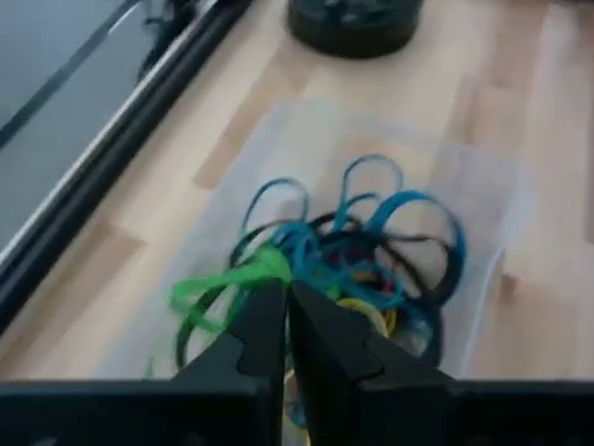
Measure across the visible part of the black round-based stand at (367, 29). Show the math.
True span ≈ 11.3 cm
Endpoints: (290, 29), (415, 29)
Span in pixels = 415 − 290 = 125 px
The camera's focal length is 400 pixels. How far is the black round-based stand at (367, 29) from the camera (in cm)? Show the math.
Distance = focal length × true span ÷ span in pixels = 400 × 11.3 ÷ 125 = 36.2 cm
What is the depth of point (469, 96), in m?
0.330
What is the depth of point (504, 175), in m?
0.290
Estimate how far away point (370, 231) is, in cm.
23.1
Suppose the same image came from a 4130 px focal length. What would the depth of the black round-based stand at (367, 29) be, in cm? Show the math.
Distance = focal length × true span ÷ span in pixels = 4130 × 11.3 ÷ 125 = 373.4 cm
